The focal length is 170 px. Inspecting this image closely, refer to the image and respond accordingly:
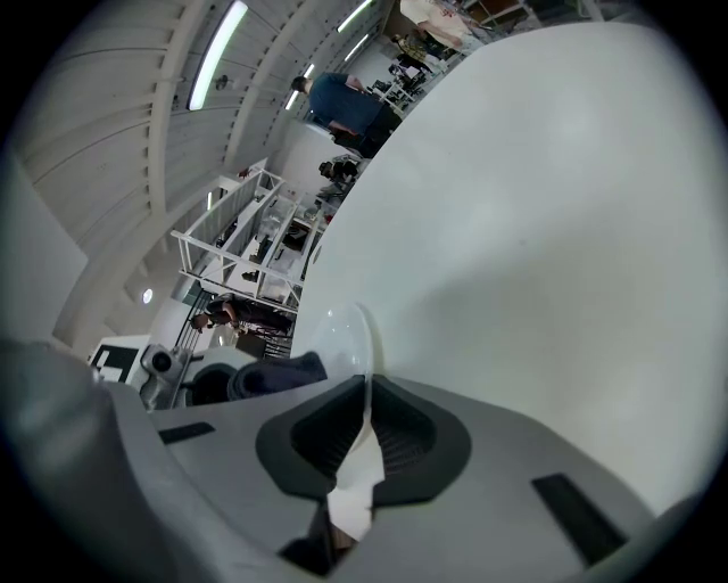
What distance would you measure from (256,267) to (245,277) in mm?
401

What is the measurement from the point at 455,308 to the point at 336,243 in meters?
0.328

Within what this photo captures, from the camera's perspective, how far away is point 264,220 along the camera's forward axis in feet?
7.044

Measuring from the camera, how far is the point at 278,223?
87.63 inches

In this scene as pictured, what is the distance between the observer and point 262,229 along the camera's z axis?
220.8 centimetres

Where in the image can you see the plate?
(340, 334)

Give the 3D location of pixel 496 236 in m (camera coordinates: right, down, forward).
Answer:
(0.090, -0.038, 0.099)

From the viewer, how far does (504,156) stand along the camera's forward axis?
99mm

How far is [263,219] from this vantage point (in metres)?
2.114

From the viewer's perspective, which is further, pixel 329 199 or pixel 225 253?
pixel 329 199

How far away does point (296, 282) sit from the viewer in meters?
1.805

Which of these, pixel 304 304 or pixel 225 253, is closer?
pixel 304 304

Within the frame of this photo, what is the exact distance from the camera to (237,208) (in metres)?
2.308

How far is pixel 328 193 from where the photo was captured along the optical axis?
3133 mm

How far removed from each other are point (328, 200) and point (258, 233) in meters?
1.639

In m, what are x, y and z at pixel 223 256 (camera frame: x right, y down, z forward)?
(-1.461, -0.345, 1.442)

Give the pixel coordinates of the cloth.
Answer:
(273, 372)

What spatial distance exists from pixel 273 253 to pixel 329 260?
5.872ft

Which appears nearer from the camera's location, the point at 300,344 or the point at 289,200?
the point at 300,344
